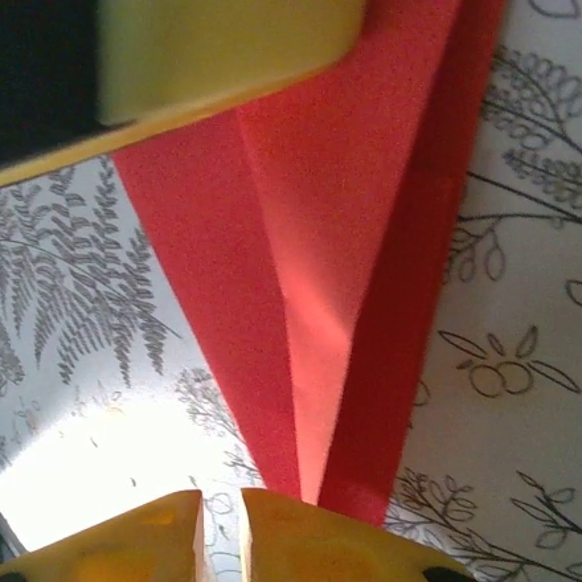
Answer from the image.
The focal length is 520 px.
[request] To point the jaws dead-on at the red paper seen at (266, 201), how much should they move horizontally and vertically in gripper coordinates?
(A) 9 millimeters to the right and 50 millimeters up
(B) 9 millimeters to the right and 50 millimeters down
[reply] A
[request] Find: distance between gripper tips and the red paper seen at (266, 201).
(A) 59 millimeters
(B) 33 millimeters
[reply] A
